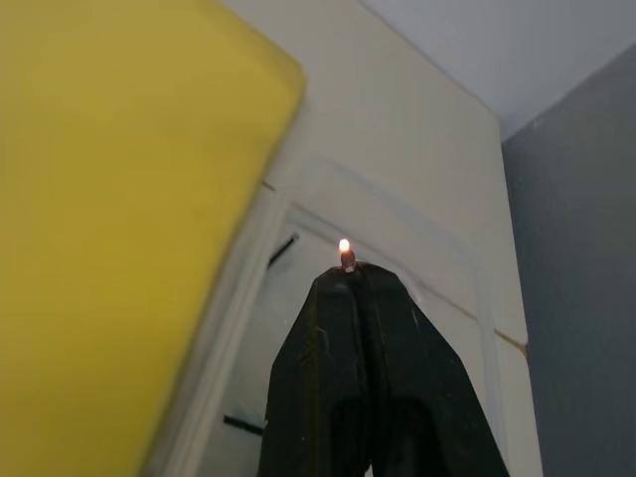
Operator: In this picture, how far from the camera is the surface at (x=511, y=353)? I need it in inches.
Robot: about 12.7in
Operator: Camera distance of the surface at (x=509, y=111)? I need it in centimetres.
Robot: about 58.9cm
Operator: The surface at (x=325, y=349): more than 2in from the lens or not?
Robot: yes
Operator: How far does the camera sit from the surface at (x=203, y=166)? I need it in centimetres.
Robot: about 22.0cm
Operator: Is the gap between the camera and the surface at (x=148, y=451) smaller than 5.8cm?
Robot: no
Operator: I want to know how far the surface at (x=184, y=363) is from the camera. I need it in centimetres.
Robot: about 16.7cm
